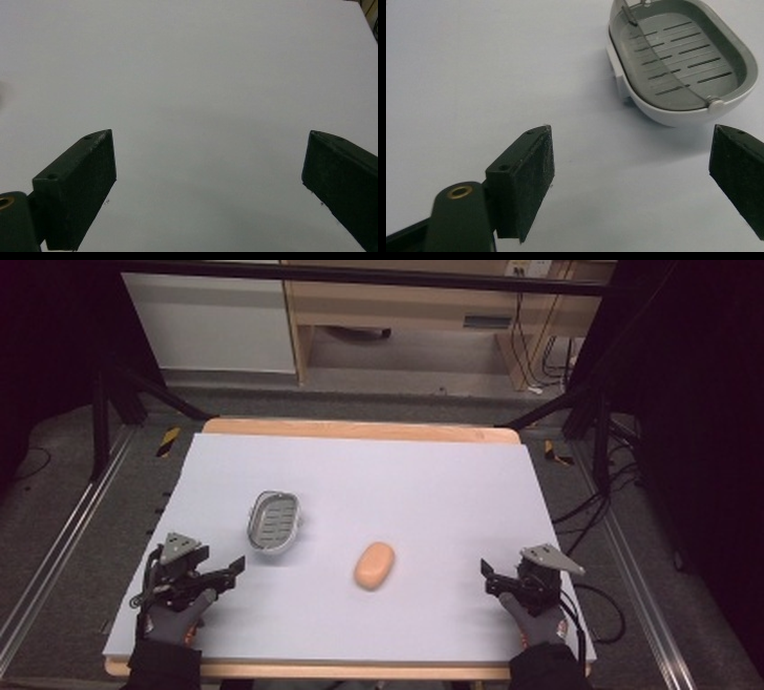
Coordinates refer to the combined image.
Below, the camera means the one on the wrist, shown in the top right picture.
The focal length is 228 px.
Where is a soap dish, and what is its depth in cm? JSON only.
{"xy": [683, 58], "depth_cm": 17.6}
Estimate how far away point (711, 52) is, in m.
0.173
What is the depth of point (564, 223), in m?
0.131
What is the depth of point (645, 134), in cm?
17.2
